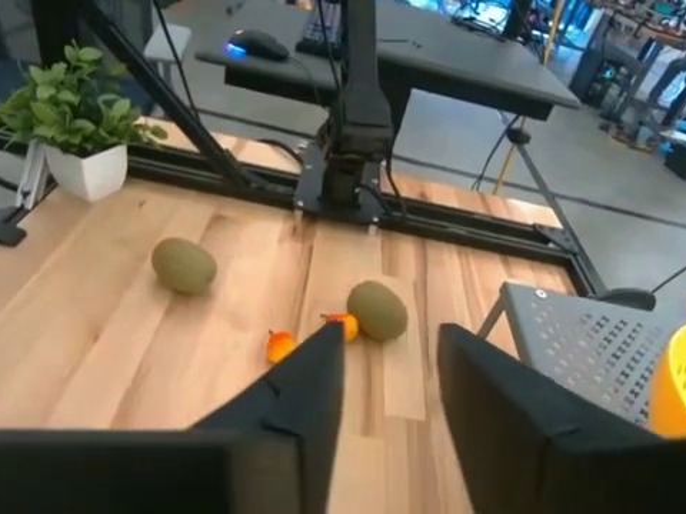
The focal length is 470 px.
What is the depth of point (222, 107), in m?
2.985
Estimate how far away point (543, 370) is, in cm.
32.1
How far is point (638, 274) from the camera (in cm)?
250.5
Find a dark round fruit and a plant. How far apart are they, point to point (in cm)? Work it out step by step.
Dark round fruit: pixel (183, 264), depth ~ 48.0 cm
Plant: pixel (66, 112), depth ~ 49.9 cm
Difference across the image ~ 21.3 cm
Depth difference = 49.9 - 48.0 = 1.9 cm
Straight-line distance = sqrt(difference across the image**2 + depth difference**2) = sqrt(21.3**2 + 1.9**2) = 21.4 cm
